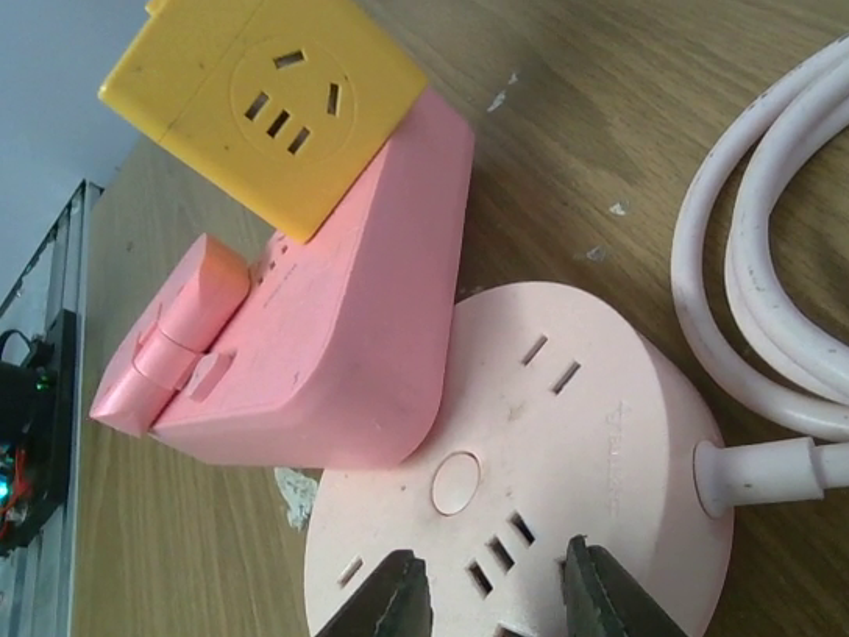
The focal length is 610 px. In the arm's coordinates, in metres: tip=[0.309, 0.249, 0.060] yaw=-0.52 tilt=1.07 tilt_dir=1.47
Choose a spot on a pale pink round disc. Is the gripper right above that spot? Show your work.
Pale pink round disc: at (509, 526)
Where the gripper would land: (543, 591)
Gap right in the picture ≈ -0.008 m
Gap up in the picture ≈ 0.013 m
Picture right, in the arm's axes = (cos(yaw), sin(yaw)) = (cos(-0.52), sin(-0.52)) = (0.868, -0.497)
Picture up, in the arm's axes = (-sin(yaw), cos(yaw)) = (0.497, 0.868)
Move = gap right × picture right + gap up × picture up = -0.008 × (0.868, -0.497) + 0.013 × (0.497, 0.868) = (0.000, 0.015) m
New position = tip + move = (0.309, 0.249) + (0.000, 0.015) = (0.309, 0.264) m
Distance to move = √(0.000² + 0.015²) = 0.015 m
Lined up (within 0.02 m)? 0.015 < 0.02, so yes
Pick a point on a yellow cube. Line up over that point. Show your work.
Yellow cube: at (259, 97)
Where the gripper would land: (543, 591)
Gap right in the picture ≈ -0.047 m
Gap up in the picture ≈ 0.115 m
Picture right, in the arm's axes = (cos(yaw), sin(yaw)) = (cos(-0.52), sin(-0.52)) = (0.868, -0.497)
Picture up, in the arm's axes = (-sin(yaw), cos(yaw)) = (0.497, 0.868)
Move = gap right × picture right + gap up × picture up = -0.047 × (0.868, -0.497) + 0.115 × (0.497, 0.868) = (0.016, 0.123) m
New position = tip + move = (0.309, 0.249) + (0.016, 0.123) = (0.325, 0.372) m
Distance to move = √(0.016² + 0.123²) = 0.124 m
Lined up before the move (within 0.02 m)? 0.124 ≥ 0.02, so no
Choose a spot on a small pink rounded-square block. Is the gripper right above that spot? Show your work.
Small pink rounded-square block: at (181, 316)
Where the gripper would land: (543, 591)
Gap right in the picture ≈ -0.114 m
Gap up in the picture ≈ 0.088 m
Picture right, in the arm's axes = (cos(yaw), sin(yaw)) = (cos(-0.52), sin(-0.52)) = (0.868, -0.497)
Picture up, in the arm's axes = (-sin(yaw), cos(yaw)) = (0.497, 0.868)
Move = gap right × picture right + gap up × picture up = -0.114 × (0.868, -0.497) + 0.088 × (0.497, 0.868) = (-0.055, 0.133) m
New position = tip + move = (0.309, 0.249) + (-0.055, 0.133) = (0.254, 0.382) m
Distance to move = √((-0.055)² + 0.133²) = 0.144 m
Lined up (within 0.02 m)? 0.144 ≥ 0.02, so no
